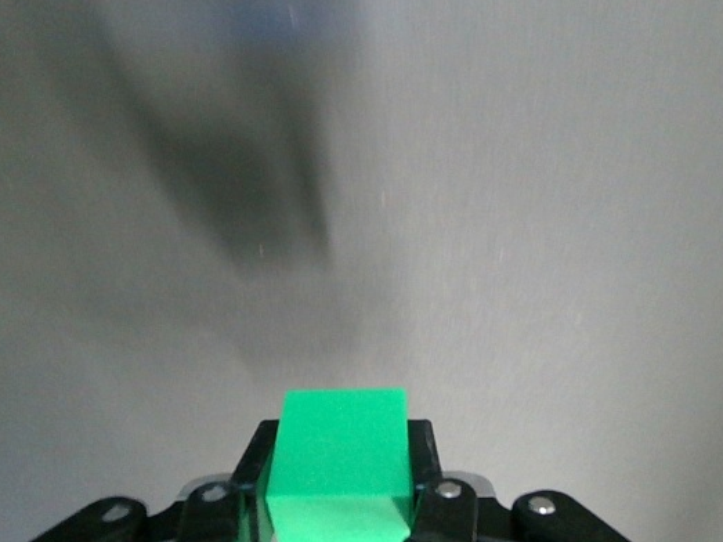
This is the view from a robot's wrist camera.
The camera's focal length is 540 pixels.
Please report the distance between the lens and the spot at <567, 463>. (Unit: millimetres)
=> 290
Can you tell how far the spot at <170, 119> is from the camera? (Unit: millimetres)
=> 158
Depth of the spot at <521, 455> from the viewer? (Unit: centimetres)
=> 28
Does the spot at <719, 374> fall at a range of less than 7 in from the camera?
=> nope
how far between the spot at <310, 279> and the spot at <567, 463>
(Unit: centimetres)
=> 19
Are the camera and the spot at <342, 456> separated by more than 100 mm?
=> yep
